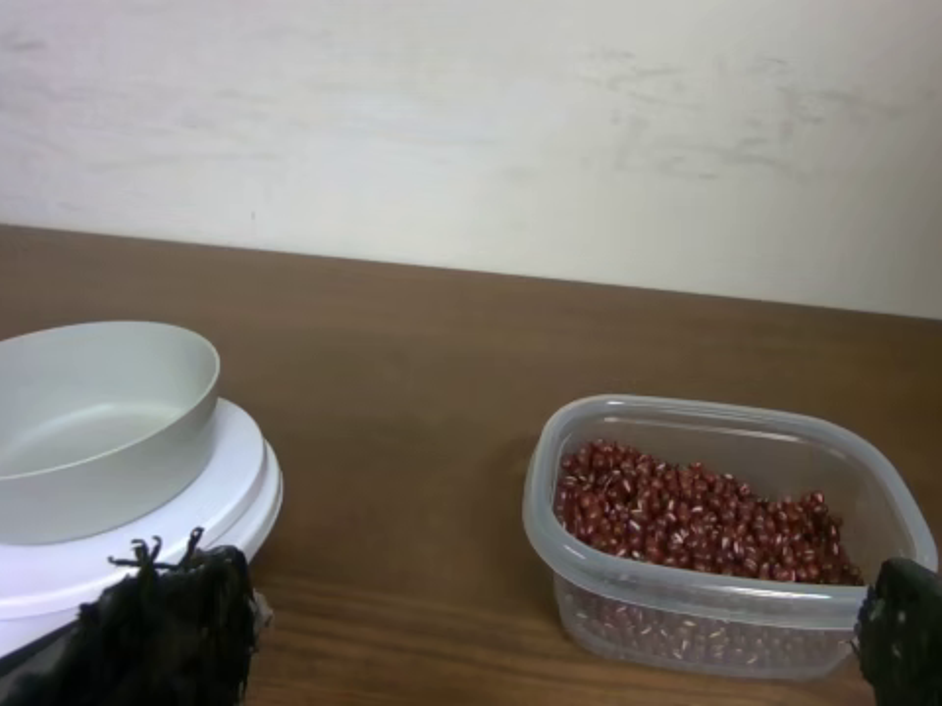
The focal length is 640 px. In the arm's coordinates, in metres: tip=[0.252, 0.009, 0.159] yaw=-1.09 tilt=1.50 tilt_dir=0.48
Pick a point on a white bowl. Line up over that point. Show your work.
White bowl: at (77, 401)
Where the gripper would land: below the picture
Error right in the picture ≈ -0.240 m
Error up in the picture ≈ 0.197 m
Picture right, in the arm's axes = (cos(yaw), sin(yaw)) = (cos(-1.09), sin(-1.09)) = (0.462, -0.887)
Picture up, in the arm's axes = (-sin(yaw), cos(yaw)) = (0.887, 0.462)
Move = error right × picture right + error up × picture up = -0.240 × (0.462, -0.887) + 0.197 × (0.887, 0.462) = (0.064, 0.304) m
New position = tip + move = (0.252, 0.009) + (0.064, 0.304) = (0.316, 0.313) m
Distance to move = √(0.064² + 0.304²) = 0.311 m
Lined up already (within 0.02 m)? 0.311 ≥ 0.02, so no
